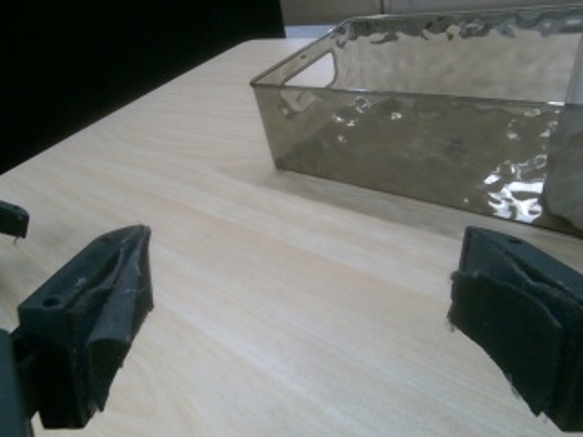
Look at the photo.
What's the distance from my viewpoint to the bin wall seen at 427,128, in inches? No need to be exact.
9 in.
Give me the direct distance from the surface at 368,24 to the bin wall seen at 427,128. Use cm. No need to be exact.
19 cm.
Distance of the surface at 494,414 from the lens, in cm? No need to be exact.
17 cm.
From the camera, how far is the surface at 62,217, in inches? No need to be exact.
14 in.
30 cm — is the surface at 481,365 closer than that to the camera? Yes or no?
Yes.
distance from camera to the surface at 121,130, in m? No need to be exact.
0.49 m.
